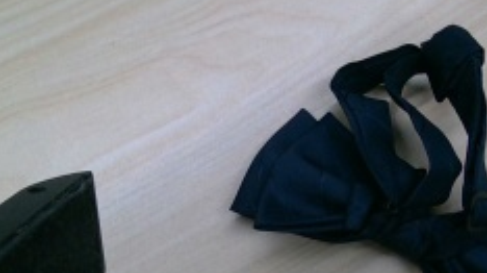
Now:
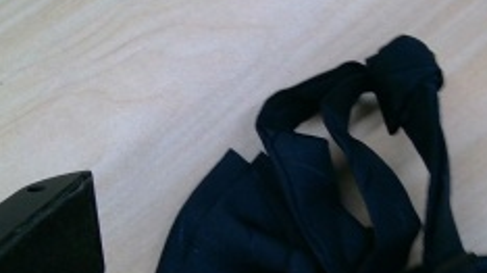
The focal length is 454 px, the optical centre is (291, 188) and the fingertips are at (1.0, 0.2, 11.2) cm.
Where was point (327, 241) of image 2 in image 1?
[387, 173]
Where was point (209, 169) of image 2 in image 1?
[283, 123]
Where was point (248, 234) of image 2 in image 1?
[318, 172]
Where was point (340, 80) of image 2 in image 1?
[399, 58]
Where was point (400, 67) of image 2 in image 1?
[450, 46]
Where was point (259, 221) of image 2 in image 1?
[324, 165]
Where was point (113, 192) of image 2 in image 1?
[200, 136]
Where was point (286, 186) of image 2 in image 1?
[356, 131]
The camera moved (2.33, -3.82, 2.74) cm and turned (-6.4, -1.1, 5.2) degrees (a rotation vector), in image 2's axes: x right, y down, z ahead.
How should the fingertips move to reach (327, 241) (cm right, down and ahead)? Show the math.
In image 1: (387, 173)
Lens distortion: small
Without the rotation = (387, 173) rotated by (6.4, 1.1, -5.2) degrees = (393, 113)
Parallax in y = 113 - 241 = -128 px
Pixels from centre = 113 - 188 = -75 px
Depth = (focal length · move down - pixels from centre · move ahead) / parallax = (454 · (-3.82) - (-75) · 2.74) / (-128) = (-1734.28 - (-205.5)) / (-128) = -1528.78 / (-128) = 11.9 cm
Right of the camera = (x - centre x) · depth / focal length = (327 - 291) · 11.9 / 454 = 0.9 cm
Down from the camera = (y - centre y) · depth / focal length = (241 - 188) · 11.9 / 454 = 1.4 cm
From the fingertips = (right, down, depth) - fingertips = (0.9, 1.4, 11.9) - (1.0, 0.2, 11.2) = (-0.1, 1.2, 0.7) cm
Is that point where the fingertips would close? maybe
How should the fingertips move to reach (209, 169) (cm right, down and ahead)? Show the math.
In image 1: (283, 123)
Lens distortion: small
Without the rotation = (283, 123) rotated by (6.4, 1.1, -5.2) degrees = (283, 71)
Parallax in y = 71 - 169 = -98 px
Pixels from centre = 71 - 188 = -117 px
Depth = (focal length · move down - pixels from centre · move ahead) / parallax = (454 · (-3.82) - (-117) · 2.74) / (-98) = (-1734.28 - (-320.58)) / (-98) = -1413.7 / (-98) = 14.4 cm
Right of the camera = (x - centre x) · depth / focal length = (209 - 291) · 14.4 / 454 = -2.6 cm
Down from the camera = (y - centre y) · depth / focal length = (169 - 188) · 14.4 / 454 = -0.6 cm
From the fingertips = (right, down, depth) - fingertips = (-2.6, -0.6, 14.4) - (1.0, 0.2, 11.2) = (-3.6, -0.8, 3.2) cm
Is that point where the fingertips would close? no
